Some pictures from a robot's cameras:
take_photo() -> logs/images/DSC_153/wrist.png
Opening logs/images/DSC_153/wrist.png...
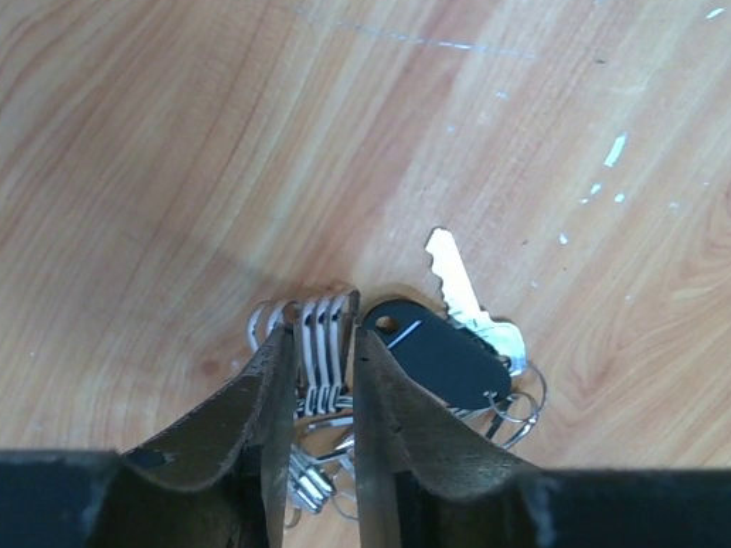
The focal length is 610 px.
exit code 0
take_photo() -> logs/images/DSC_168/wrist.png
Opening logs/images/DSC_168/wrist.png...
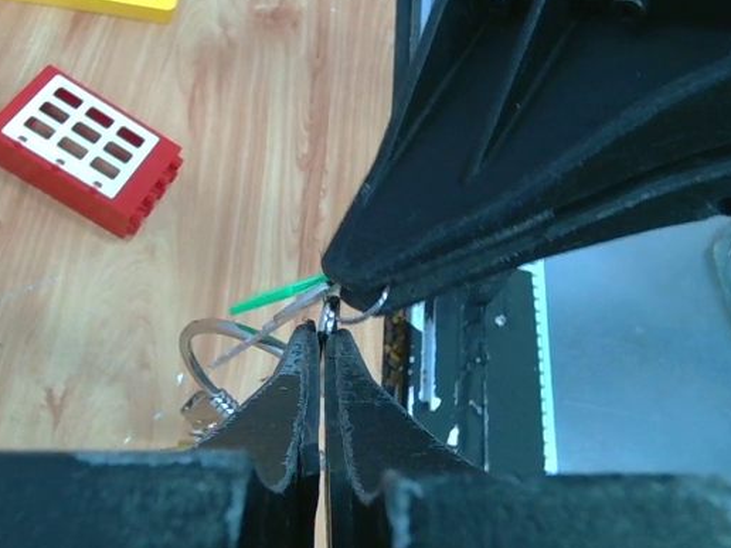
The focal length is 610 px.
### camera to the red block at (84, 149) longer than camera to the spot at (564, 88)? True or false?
true

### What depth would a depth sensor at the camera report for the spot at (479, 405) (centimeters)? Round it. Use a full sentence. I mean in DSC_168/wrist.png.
The spot at (479, 405) appears at a camera distance of 46 centimetres.

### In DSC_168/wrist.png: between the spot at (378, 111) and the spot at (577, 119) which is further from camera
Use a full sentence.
From the camera's viewpoint, the farther of the spot at (378, 111) and the spot at (577, 119) is the spot at (378, 111).

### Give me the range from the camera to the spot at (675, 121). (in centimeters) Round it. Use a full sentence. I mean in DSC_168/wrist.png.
The z-distance from the camera to the spot at (675, 121) is 11 centimetres.

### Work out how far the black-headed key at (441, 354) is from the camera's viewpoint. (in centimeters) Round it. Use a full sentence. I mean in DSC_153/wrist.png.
The picture puts the black-headed key at (441, 354) at a depth of 18 centimetres.

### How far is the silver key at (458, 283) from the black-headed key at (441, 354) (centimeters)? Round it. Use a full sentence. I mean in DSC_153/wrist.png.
Measured point to point, the silver key at (458, 283) and the black-headed key at (441, 354) are 2 centimetres apart.

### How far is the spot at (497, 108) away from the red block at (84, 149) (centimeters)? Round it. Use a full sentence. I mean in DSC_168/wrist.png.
The spot at (497, 108) and the red block at (84, 149) are 31 centimetres apart.

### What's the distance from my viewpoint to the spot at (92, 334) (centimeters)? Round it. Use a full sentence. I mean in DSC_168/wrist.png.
The spot at (92, 334) sits 35 centimetres from the camera.

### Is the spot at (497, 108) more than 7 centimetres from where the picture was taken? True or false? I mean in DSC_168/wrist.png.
true

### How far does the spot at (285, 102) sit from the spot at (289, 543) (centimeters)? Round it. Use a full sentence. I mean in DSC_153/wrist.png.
The straight-line distance between the spot at (289, 543) and the spot at (285, 102) is 14 centimetres.

